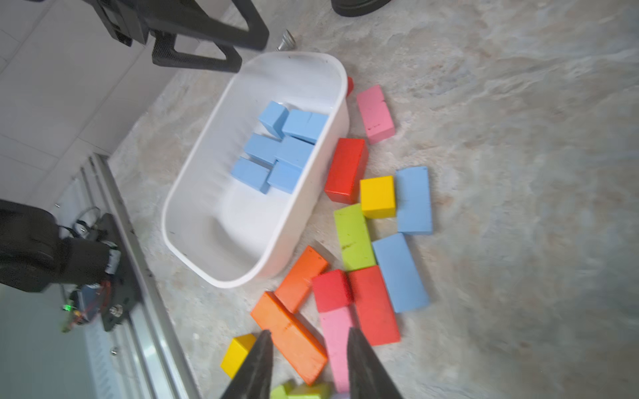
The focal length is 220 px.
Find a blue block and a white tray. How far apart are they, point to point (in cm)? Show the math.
Blue block: pixel (407, 291), depth ≈ 19.4 cm
White tray: pixel (231, 230), depth ≈ 30.6 cm
Difference in the image plane ≈ 19.5 cm
Depth difference = 30.6 - 19.4 = 11.2 cm
Straight-line distance = √(difference in the image plane² + depth difference²) = √(19.5² + 11.2²) = 22.5 cm
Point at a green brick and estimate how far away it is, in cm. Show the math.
Pixel: (358, 256)
Edge pixels: (346, 207), (361, 268)
Span in pixels = √((361 - 346)² + (268 - 207)²) = 63 px
Real span ≈ 5.9 cm
Depth = focal length × real span / span in pixels = 220 × 5.9 / 63 = 20.6 cm
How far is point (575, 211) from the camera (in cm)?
17.8
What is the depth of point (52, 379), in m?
0.354
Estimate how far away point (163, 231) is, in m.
0.257
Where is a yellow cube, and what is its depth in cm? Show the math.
Pixel: (376, 189)
Edge pixels: (360, 199), (394, 196)
Span in pixels = √((394 - 360)² + (199 - 196)²) = 34 px
Real span ≈ 3.1 cm
Depth = focal length × real span / span in pixels = 220 × 3.1 / 34 = 20.1 cm
